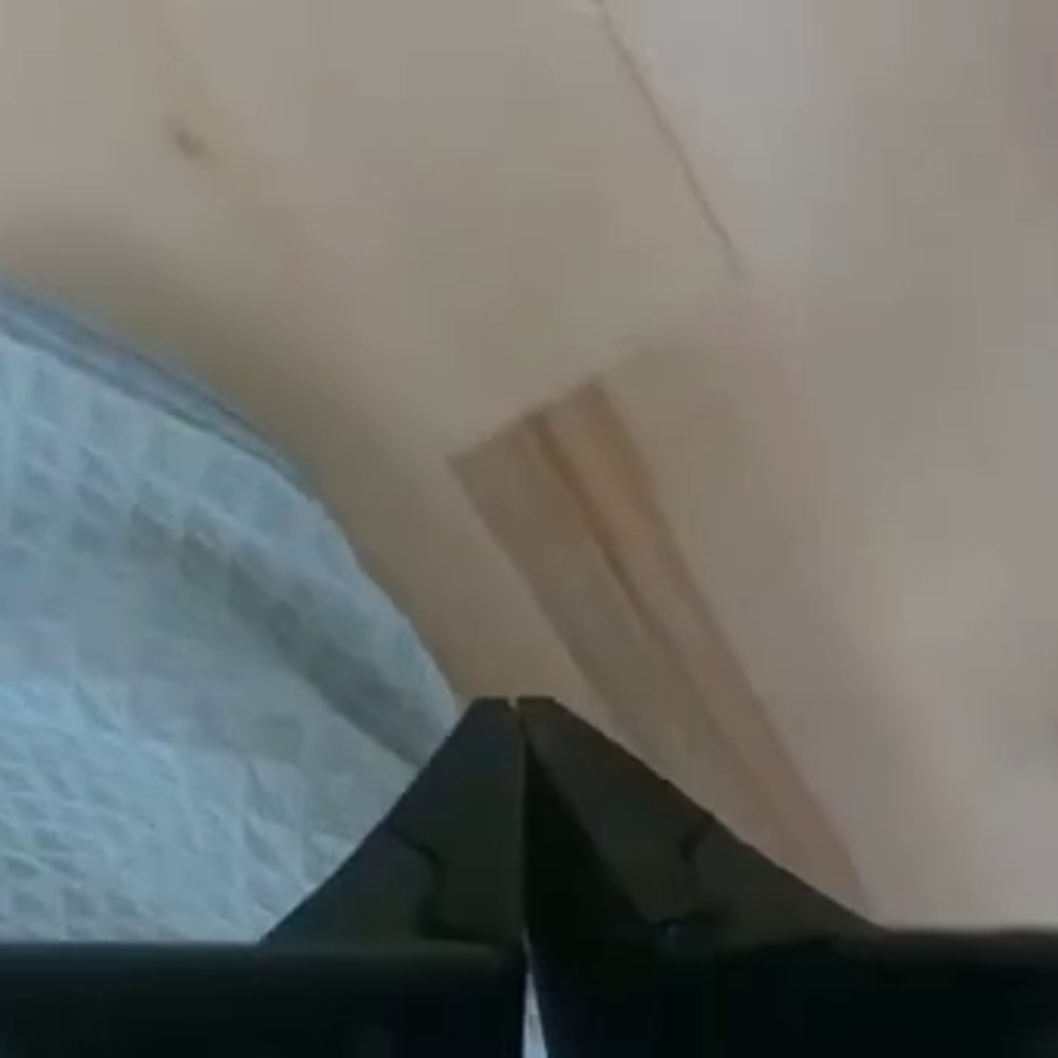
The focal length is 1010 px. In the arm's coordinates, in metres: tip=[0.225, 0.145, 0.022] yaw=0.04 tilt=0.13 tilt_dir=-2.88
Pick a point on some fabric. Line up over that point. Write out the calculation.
Fabric: pixel (72, 706)
Spot straight below the gripper: (517, 607)
Error right in the image ≈ -0.057 m
Error up in the image ≈ -0.010 m
Image right, in the arm's axes = (cos(yaw), sin(yaw)) = (cos(0.04), sin(0.04)) = (0.999, 0.040)
Image up, in the arm's axes = (-sin(yaw), cos(yaw)) = (-0.040, 0.999)
Move = error right × image right + error up × image up = -0.057 × (0.999, 0.040) + (-0.010) × (-0.040, 0.999) = (-0.057, -0.012) m
Goal = tip + move = (0.225, 0.145) + (-0.057, -0.012) = (0.168, 0.133) m
Length of the move = √((-0.057)² + (-0.012)²) = 0.058 m
Already lined up (within 0.02 m)? 0.058 ≥ 0.02, so no
